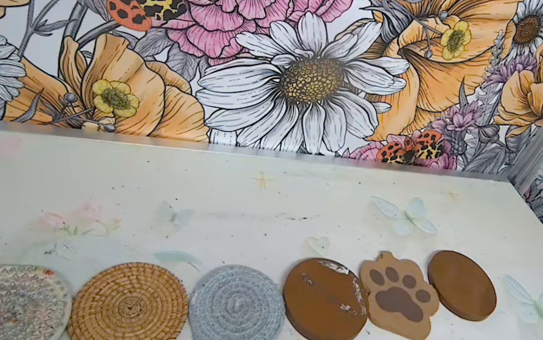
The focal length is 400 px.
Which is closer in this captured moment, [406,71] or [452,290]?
[452,290]

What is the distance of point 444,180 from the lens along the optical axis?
776mm

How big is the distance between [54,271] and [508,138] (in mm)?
831

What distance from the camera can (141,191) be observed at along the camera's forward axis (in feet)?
1.905

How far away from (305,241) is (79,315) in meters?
0.270

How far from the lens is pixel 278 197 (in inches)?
24.78

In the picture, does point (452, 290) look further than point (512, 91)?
No

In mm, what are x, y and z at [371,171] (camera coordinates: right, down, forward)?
(190, 3, 738)

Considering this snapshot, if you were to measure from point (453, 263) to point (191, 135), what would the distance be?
1.516ft

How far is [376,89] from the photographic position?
2.253ft

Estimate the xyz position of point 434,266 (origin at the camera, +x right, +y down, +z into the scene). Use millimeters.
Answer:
(248, 137, 585)

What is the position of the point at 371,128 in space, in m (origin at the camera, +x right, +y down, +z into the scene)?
(0.191, -0.074, 0.740)

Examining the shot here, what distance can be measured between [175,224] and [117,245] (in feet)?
0.225

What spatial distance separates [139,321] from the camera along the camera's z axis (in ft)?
1.465

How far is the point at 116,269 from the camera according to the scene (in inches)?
19.06

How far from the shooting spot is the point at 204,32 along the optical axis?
590 mm

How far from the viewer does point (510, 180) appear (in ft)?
2.917

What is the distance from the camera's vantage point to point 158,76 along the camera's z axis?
62.6cm

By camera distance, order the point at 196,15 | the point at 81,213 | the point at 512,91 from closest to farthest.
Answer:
1. the point at 81,213
2. the point at 196,15
3. the point at 512,91

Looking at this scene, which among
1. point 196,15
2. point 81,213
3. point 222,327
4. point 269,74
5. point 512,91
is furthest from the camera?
point 512,91

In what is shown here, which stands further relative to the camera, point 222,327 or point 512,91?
point 512,91

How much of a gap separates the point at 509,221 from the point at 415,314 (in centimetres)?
35.8

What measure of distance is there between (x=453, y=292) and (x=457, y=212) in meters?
0.197
